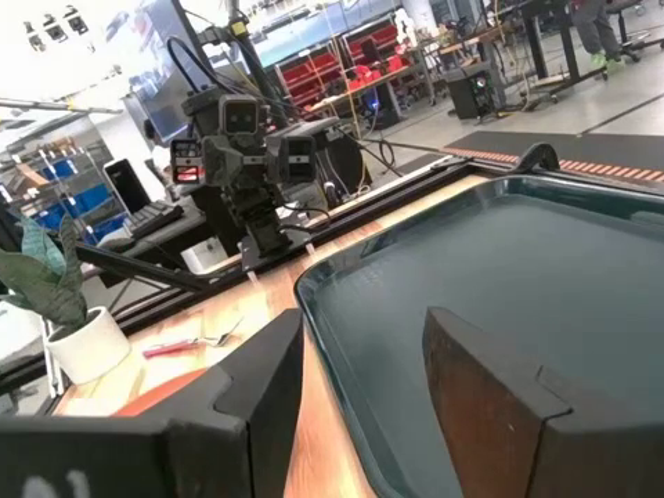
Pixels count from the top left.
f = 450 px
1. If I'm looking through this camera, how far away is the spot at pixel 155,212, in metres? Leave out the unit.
1.315
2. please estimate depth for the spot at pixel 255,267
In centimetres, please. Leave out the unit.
74.9
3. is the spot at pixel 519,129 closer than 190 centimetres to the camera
no
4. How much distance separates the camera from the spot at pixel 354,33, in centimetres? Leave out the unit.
455.6
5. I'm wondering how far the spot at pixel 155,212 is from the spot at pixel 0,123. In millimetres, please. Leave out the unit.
3533
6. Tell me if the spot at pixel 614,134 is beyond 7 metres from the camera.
no
